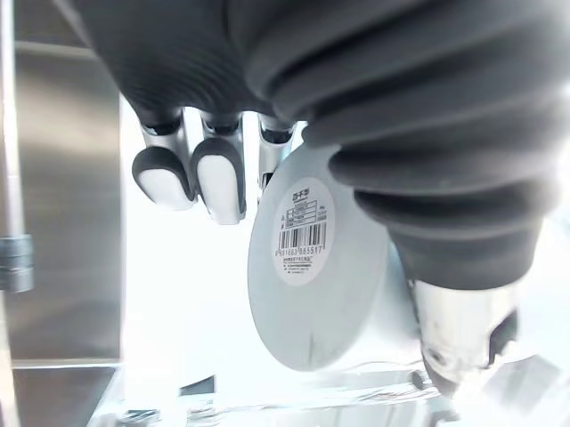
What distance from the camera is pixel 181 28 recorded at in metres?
0.06

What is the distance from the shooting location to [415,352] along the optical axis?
8.1cm

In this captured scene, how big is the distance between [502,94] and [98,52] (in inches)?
3.46

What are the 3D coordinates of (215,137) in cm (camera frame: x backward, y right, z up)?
(-10.2, -2.9, 3.1)

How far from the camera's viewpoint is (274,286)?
0.11 m

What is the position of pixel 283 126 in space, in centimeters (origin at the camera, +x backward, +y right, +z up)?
(-12.1, -0.4, 4.2)

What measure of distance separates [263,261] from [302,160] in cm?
4.7

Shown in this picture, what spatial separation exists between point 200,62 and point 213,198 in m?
0.06

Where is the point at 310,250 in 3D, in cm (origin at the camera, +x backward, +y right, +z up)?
(-9.3, 0.6, -1.0)

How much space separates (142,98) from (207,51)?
0.097 feet

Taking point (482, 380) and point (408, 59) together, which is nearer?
point (408, 59)

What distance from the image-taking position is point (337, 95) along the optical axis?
2.18 inches

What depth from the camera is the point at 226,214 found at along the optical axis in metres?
0.13

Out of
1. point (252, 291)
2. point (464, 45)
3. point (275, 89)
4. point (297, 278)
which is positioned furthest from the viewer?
point (252, 291)

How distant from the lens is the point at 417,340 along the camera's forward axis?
3.12 inches

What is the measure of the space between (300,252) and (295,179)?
0.03 meters

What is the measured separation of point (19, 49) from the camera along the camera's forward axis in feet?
0.81

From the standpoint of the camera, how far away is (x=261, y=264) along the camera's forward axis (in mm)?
120

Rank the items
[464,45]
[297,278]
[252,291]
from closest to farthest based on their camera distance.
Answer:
[464,45] → [297,278] → [252,291]

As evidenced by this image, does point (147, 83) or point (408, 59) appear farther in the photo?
point (147, 83)

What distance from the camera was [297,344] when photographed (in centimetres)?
9.5

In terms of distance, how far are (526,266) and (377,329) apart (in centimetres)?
3.8
